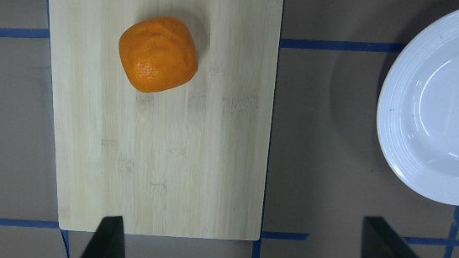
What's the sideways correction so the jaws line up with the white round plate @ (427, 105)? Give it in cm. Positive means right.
+22.4

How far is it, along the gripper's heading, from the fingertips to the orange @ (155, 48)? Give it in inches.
7.8

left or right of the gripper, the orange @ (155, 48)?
left

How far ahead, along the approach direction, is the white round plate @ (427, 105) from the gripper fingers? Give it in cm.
27.2

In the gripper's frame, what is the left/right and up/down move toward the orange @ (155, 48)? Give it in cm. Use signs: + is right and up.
-6.2, +7.1

